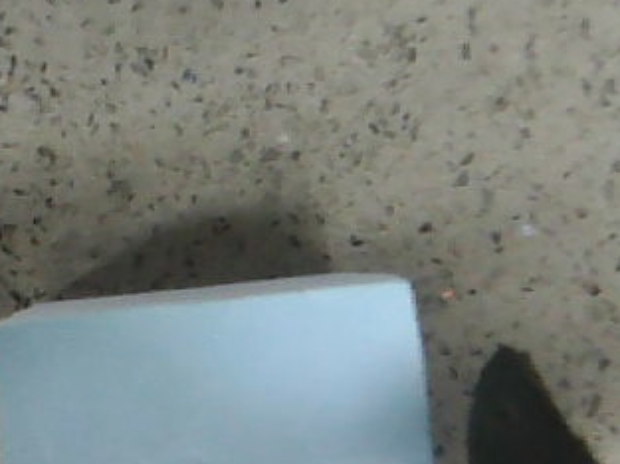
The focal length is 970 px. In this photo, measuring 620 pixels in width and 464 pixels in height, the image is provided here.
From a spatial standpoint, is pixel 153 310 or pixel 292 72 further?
pixel 292 72

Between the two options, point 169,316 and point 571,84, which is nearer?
point 169,316

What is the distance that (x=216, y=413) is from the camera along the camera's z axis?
0.420 ft

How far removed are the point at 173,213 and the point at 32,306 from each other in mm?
32

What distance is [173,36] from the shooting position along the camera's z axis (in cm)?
18.8

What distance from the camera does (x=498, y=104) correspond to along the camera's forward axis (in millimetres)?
197

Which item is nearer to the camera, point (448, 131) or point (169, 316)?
point (169, 316)

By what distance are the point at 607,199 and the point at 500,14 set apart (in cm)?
4.2

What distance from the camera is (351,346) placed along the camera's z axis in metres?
0.13

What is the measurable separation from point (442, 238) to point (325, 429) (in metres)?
0.07

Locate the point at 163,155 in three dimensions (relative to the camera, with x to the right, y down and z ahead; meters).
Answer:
(-0.028, -0.015, 0.186)

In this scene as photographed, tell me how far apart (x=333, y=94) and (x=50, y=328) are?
87 mm

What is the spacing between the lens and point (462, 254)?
0.19 m

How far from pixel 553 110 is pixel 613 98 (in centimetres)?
1.2

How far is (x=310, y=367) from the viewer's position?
130 millimetres

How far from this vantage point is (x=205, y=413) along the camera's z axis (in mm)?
128

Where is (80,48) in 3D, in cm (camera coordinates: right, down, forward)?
(-4.4, -3.5, 18.5)

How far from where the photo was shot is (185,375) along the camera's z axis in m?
0.13

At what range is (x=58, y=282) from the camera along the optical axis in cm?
18.2

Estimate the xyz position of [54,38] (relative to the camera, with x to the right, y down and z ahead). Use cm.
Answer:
(-4.9, -3.7, 18.5)

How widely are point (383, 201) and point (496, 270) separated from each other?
26 millimetres
